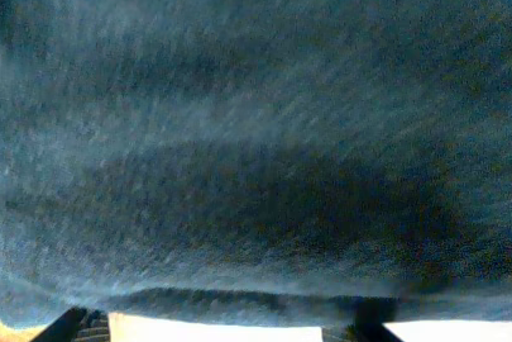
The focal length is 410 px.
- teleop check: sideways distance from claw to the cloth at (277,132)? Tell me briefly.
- Best guess: 0.9 centimetres to the right.
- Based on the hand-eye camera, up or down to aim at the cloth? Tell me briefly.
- Up, in the image.
